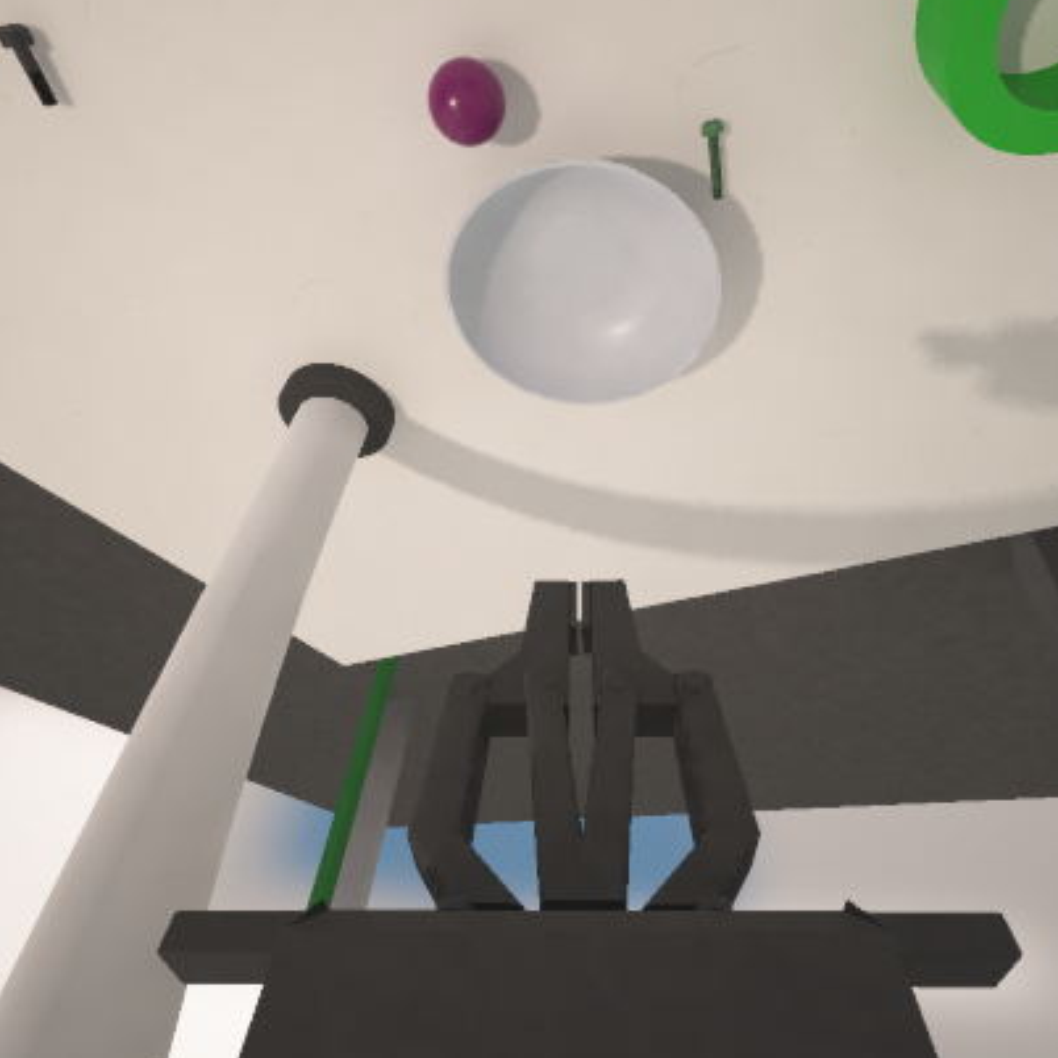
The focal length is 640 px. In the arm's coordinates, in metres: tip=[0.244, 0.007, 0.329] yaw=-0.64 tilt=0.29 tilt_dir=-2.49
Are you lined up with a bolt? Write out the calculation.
Bolt: pixel (714, 156)
Where the gripper would land: (615, 168)
Offset right in the image ≈ 0.052 m
Offset up in the image ≈ -0.010 m
Image right, in the arm's axes = (cos(yaw), sin(yaw)) = (cos(-0.64), sin(-0.64)) = (0.802, -0.597)
Image up, in the arm's axes = (-sin(yaw), cos(yaw)) = (0.597, 0.802)
Move = offset right * image right + offset up * image up = 0.052 * (0.802, -0.597) + (-0.010) * (0.597, 0.802) = (0.036, -0.039) m
New position = tip + move = (0.244, 0.007) + (0.036, -0.039) = (0.280, -0.032) m
Distance to move = sqrt(0.036^2 + (-0.039)^2) = 0.053 m
Lined up (within 0.02 m)? 0.053 >= 0.02, so no
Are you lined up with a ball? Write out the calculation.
Ball: pixel (467, 101)
Where the gripper would land: (615, 168)
Offset right in the image ≈ -0.073 m
Offset up in the image ≈ 0.026 m
Image right, in the arm's axes = (cos(yaw), sin(yaw)) = (cos(-0.64), sin(-0.64)) = (0.802, -0.597)
Image up, in the arm's axes = (-sin(yaw), cos(yaw)) = (0.597, 0.802)
Move = offset right * image right + offset up * image up = -0.073 * (0.802, -0.597) + 0.026 * (0.597, 0.802) = (-0.043, 0.064) m
New position = tip + move = (0.244, 0.007) + (-0.043, 0.064) = (0.201, 0.071) m
Distance to move = sqrt((-0.043)^2 + 0.064^2) = 0.077 m
Lined up (within 0.02 m)? 0.077 >= 0.02, so no
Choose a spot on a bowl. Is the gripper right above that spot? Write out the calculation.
Bowl: pixel (582, 282)
Where the gripper would land: (615, 168)
Offset right in the image ≈ -0.020 m
Offset up in the image ≈ -0.092 m
Image right, in the arm's axes = (cos(yaw), sin(yaw)) = (cos(-0.64), sin(-0.64)) = (0.802, -0.597)
Image up, in the arm's axes = (-sin(yaw), cos(yaw)) = (0.597, 0.802)
Move = offset right * image right + offset up * image up = -0.020 * (0.802, -0.597) + (-0.092) * (0.597, 0.802) = (-0.071, -0.062) m
New position = tip + move = (0.244, 0.007) + (-0.071, -0.062) = (0.173, -0.055) m
Distance to move = sqrt((-0.071)^2 + (-0.062)^2) = 0.094 m
Lined up (within 0.02 m)? 0.094 >= 0.02, so no
